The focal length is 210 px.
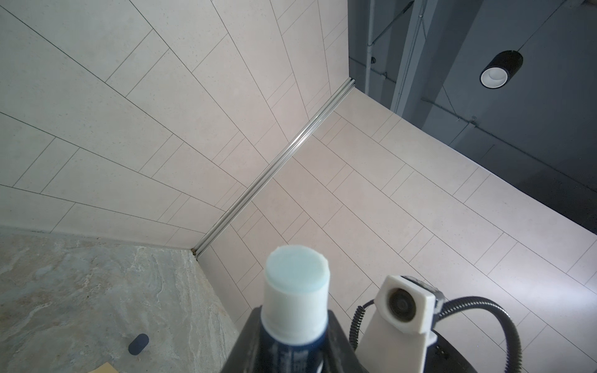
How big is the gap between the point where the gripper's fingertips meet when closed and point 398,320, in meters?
0.115

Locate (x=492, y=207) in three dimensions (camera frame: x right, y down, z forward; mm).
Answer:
(634, 25, 643)

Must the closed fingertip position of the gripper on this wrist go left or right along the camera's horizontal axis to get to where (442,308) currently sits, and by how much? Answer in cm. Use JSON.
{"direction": "right", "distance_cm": 13.8}

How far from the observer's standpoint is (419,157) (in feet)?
2.435

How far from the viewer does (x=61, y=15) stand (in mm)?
316

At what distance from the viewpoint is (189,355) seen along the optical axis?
500 millimetres

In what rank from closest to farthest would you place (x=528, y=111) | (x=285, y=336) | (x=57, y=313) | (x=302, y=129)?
(x=285, y=336)
(x=57, y=313)
(x=302, y=129)
(x=528, y=111)

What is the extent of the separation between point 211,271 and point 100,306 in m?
0.449

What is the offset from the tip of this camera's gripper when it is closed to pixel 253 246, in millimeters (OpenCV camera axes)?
(-141, 132, 746)

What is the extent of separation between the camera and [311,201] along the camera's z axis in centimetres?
81.9

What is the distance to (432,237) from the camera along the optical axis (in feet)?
2.203

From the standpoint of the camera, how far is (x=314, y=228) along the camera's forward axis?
2.589 feet

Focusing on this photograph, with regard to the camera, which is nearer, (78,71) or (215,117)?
(78,71)

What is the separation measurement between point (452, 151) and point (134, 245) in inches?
42.49

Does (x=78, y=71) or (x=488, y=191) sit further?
(x=488, y=191)

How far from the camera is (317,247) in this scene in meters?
0.768

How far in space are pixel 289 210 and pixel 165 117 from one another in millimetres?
503

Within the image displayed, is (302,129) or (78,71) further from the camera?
(302,129)

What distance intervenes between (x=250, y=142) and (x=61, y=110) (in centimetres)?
45.5

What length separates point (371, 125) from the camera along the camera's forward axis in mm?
826

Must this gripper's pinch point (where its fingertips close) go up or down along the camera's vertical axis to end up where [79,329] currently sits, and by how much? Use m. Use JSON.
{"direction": "down", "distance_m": 0.168}

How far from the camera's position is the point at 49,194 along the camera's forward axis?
0.440 metres

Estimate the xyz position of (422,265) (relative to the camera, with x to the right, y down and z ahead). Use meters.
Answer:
(0.427, 0.200, 0.661)

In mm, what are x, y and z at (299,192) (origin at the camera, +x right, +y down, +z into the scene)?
(46, -22, 842)

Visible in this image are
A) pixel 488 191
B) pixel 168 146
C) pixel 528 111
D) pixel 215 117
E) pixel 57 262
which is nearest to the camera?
pixel 57 262

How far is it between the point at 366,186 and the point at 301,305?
2.500 feet

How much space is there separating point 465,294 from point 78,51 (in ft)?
3.410
